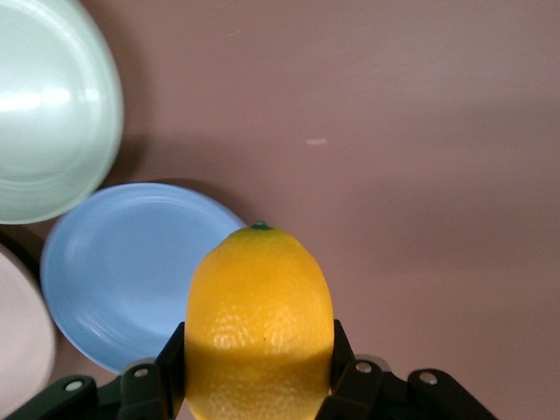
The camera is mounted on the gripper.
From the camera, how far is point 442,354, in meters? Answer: 0.337 m.
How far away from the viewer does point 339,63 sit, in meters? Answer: 0.258 m.
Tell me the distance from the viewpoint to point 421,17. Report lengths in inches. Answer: 9.8 in.
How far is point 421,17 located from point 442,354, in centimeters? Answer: 30.6 cm.
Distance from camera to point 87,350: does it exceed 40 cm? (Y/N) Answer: N.
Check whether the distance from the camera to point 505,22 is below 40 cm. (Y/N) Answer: Y.
